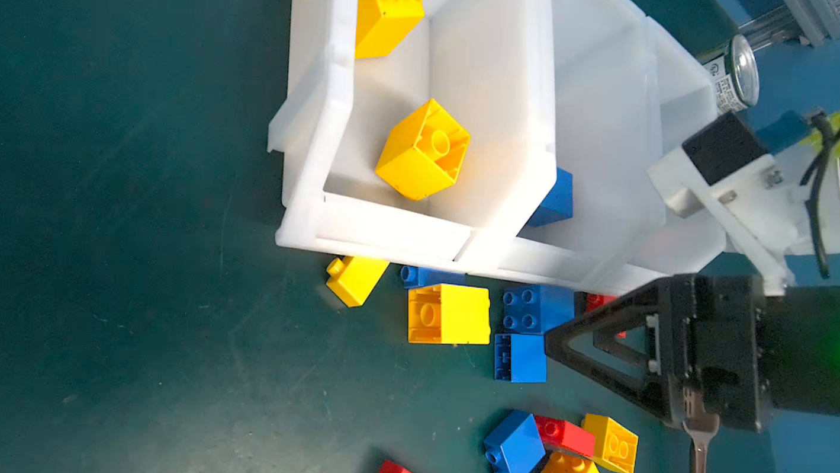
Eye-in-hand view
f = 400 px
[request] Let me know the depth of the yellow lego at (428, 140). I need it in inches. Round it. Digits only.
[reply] 8
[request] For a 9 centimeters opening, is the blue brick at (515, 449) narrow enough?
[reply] Yes
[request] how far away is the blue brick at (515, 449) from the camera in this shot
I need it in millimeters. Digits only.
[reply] 266
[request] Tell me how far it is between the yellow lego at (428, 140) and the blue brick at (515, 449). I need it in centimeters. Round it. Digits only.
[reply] 19
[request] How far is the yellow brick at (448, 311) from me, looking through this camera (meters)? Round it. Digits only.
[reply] 0.22
